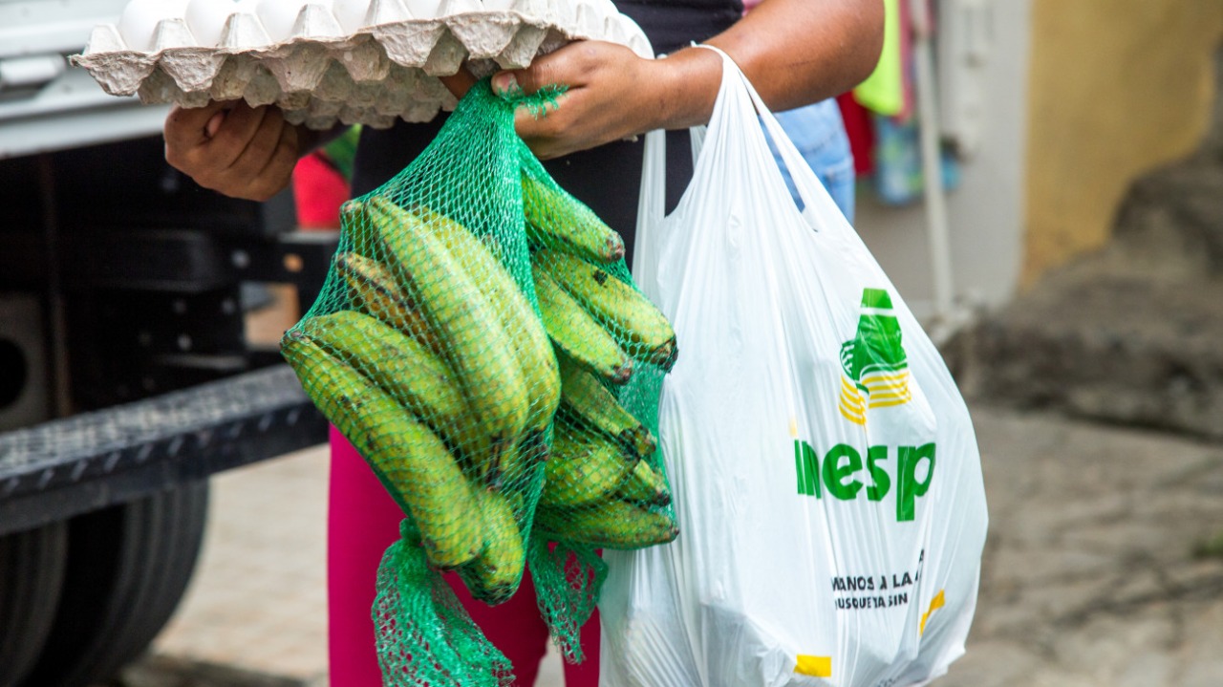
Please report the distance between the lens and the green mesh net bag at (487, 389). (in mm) Approximately 1387 millimeters.
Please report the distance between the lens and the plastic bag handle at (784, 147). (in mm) Approximately 1616 millimeters.
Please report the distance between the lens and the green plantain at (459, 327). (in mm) Approximately 1391 millimeters.
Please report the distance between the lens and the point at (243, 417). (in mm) Approximately 2161 millimeters.
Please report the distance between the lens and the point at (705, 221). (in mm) Approximately 1591 millimeters.
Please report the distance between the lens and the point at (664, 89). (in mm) Approximately 1515 millimeters.
